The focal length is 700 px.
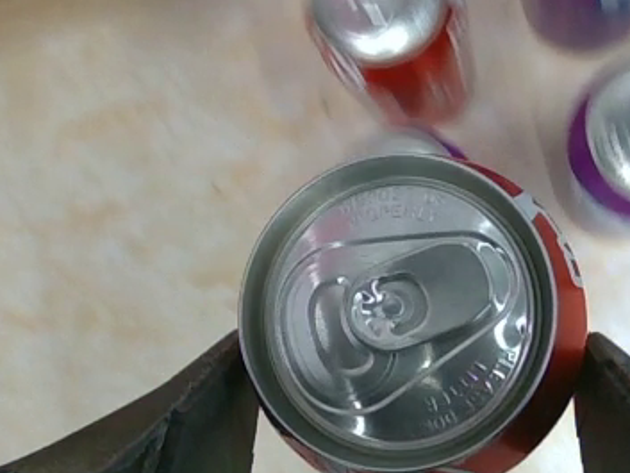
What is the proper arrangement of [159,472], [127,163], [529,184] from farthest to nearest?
[127,163] → [529,184] → [159,472]

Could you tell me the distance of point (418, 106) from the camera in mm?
319

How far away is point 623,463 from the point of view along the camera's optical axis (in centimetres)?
10.1

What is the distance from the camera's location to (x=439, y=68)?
0.28 meters

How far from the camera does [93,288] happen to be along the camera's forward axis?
16.74 inches

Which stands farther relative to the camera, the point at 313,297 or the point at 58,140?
the point at 58,140

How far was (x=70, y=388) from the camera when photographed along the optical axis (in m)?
0.42

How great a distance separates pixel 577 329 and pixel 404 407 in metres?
0.04

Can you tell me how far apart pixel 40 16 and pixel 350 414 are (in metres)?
0.38

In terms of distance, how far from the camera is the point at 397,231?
12.7 cm

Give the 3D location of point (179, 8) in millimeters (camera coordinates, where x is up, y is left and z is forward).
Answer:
(133, 77, 425)

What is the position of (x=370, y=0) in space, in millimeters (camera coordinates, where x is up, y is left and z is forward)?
(91, -22, 272)

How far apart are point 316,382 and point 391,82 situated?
18.3 cm

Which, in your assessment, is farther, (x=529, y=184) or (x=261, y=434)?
(x=261, y=434)

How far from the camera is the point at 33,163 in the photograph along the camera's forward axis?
44.3 centimetres

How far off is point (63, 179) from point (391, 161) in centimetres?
34.6

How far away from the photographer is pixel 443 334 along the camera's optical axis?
4.75 inches

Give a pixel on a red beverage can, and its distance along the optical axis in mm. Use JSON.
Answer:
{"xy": [407, 316], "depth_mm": 122}
